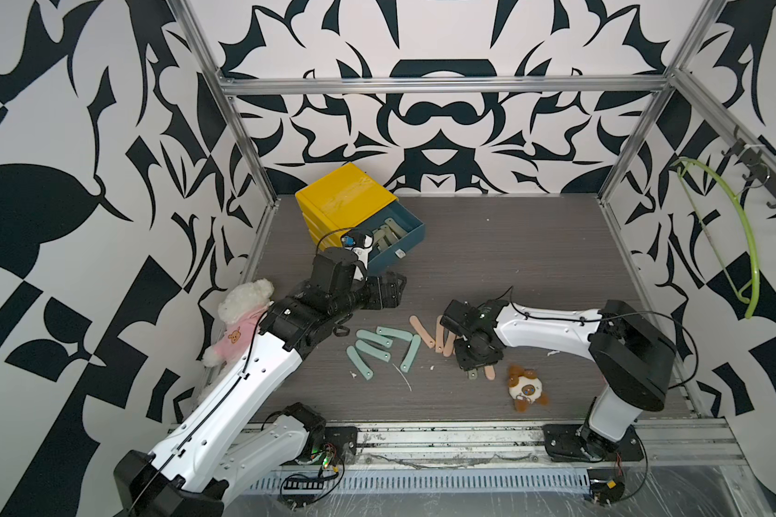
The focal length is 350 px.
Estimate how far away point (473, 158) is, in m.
1.16
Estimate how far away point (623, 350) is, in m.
0.46
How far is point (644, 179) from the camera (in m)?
1.06
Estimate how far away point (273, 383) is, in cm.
47.2
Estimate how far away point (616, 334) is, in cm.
51.8
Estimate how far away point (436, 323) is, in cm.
92.9
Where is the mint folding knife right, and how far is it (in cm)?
(410, 354), 87.9 cm
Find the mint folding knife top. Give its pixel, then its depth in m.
(406, 337), 0.908 m
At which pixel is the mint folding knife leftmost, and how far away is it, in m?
(367, 373), 0.847 m
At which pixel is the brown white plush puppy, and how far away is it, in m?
(525, 385), 0.804 m
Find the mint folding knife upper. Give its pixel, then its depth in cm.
(362, 334), 90.7 cm
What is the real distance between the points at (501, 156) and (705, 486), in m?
0.94
